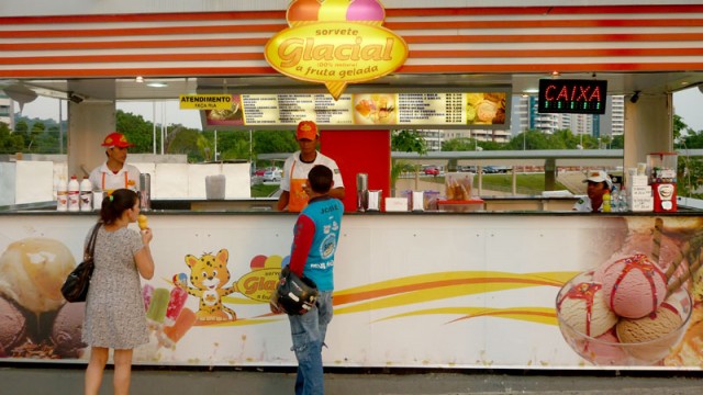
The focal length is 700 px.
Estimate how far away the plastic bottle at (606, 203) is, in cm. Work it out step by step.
Endpoints: (607, 191), (607, 212)
True size ~ 16.3 cm
Size in the image = 212 - 191 = 21 px
Distance from the camera = focal length * true size / size in the image = 700 * 16.3 / 21 = 543.3 cm
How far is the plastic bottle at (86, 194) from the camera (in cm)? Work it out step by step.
Endpoints: (86, 177), (86, 210)
True size ~ 27.1 cm
Size in the image = 210 - 177 = 33 px
Distance from the camera = focal length * true size / size in the image = 700 * 27.1 / 33 = 574.8 cm
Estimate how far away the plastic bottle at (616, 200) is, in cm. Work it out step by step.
Endpoints: (616, 185), (616, 211)
True size ~ 22.0 cm
Size in the image = 211 - 185 = 26 px
Distance from the camera = focal length * true size / size in the image = 700 * 22.0 / 26 = 592.3 cm
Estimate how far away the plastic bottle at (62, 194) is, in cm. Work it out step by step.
Endpoints: (61, 177), (62, 210)
True size ~ 27.1 cm
Size in the image = sqrt((62 - 61)**2 + (210 - 177)**2) = 33 px
Distance from the camera = focal length * true size / size in the image = 700 * 27.1 / 33 = 574.8 cm
